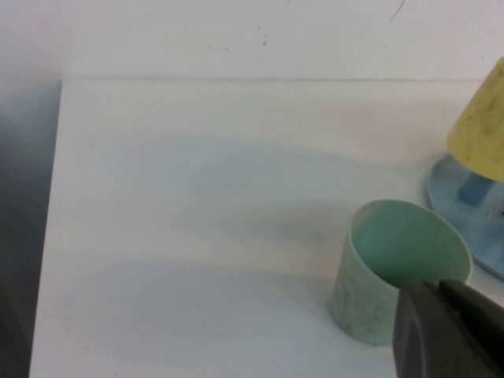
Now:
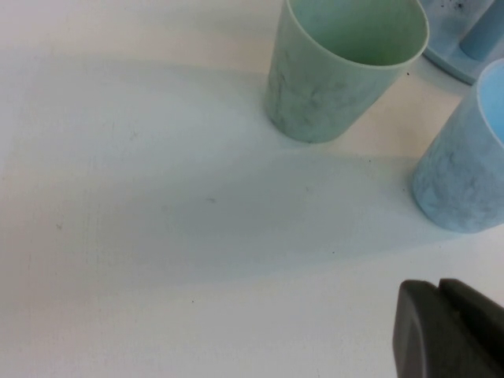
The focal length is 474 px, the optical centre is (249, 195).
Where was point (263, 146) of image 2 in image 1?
[331, 347]
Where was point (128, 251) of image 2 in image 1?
out of view
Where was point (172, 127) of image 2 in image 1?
[253, 328]
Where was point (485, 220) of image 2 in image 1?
out of view
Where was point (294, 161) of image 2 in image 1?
[360, 363]
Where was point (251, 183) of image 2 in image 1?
out of view
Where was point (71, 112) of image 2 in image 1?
[171, 314]
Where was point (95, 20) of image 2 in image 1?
[193, 233]
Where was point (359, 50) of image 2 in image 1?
[413, 267]
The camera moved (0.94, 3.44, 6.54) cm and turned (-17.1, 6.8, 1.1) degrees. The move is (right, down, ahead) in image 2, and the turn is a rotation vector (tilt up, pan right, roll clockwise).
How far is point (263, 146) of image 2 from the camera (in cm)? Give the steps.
In image 1: (331, 347)
Lens distortion: small
Corrected for the turn = (331, 347) rotated by (17.1, -6.8, -1.1) degrees = (272, 199)
Parallax in y = 199 - 146 = 53 px
Pixels from centre = 199 - 195 = 4 px
Depth = (focal length · move down - pixels from centre · move ahead) / parallax = (474 · 3.44 - 4 · 6.54) / 53 = (1630.56 - 26.16) / 53 = 1604.4 / 53 = 30.3 cm
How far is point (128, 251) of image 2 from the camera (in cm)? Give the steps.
In image 1: out of view, so can't triangulate
Depth by eye ≈ 25.9 cm
